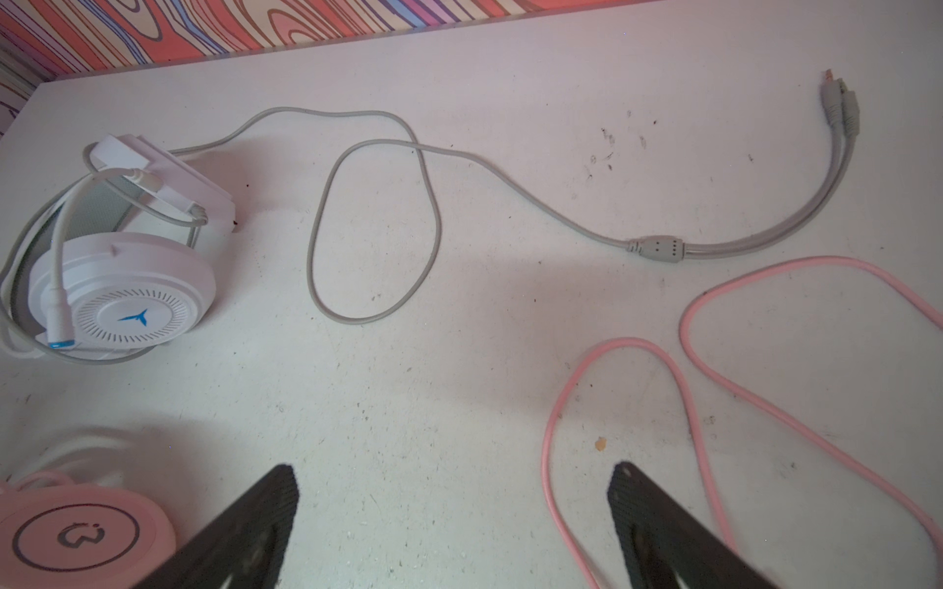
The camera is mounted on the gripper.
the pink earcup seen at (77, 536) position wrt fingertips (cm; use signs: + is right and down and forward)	(-23, +13, +6)
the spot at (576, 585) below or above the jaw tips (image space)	below
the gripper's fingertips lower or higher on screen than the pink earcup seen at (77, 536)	higher
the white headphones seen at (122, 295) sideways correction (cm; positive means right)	-22
